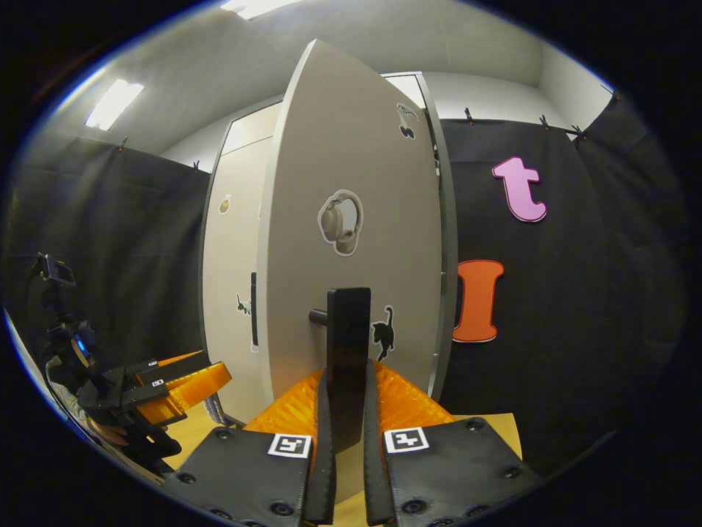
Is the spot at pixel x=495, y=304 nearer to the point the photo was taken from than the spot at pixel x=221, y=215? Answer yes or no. no
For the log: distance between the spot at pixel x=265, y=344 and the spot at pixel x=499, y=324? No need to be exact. approximately 797 mm
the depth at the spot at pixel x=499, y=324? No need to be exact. approximately 666 mm
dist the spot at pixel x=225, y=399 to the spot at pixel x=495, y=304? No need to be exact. approximately 878 mm
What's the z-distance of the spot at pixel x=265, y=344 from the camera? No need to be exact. approximately 136 mm
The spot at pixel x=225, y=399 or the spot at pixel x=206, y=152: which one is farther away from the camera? the spot at pixel x=206, y=152
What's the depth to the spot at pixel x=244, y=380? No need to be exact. approximately 416 mm
